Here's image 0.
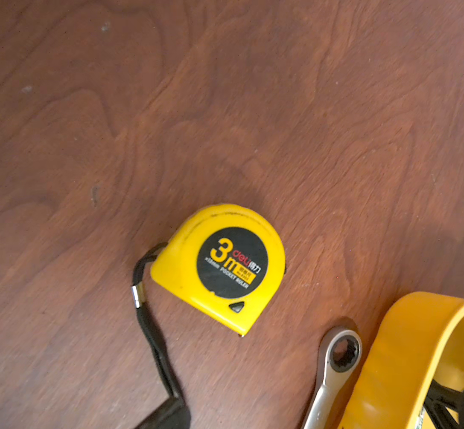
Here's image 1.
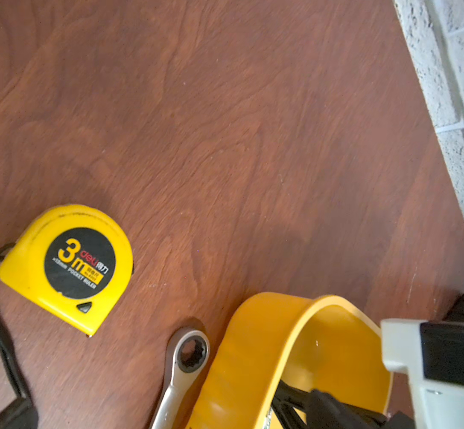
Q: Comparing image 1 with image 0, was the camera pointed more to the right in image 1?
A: yes
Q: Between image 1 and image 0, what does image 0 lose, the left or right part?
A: right
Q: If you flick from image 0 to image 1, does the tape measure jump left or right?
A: left
